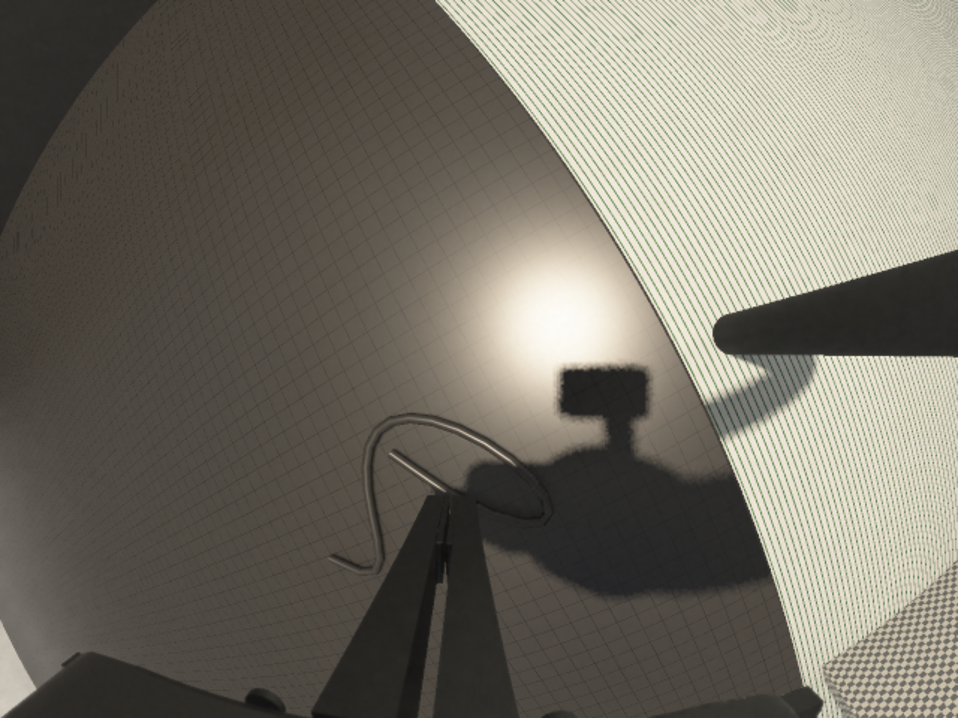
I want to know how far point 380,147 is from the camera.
24.0 centimeters
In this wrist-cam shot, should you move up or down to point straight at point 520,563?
Down
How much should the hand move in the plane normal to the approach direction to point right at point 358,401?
5.8 centimeters to the left and 2.9 centimeters up
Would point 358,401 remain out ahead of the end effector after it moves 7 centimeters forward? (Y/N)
Y
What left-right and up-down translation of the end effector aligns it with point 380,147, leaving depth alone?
4.8 centimeters to the left and 18.2 centimeters up
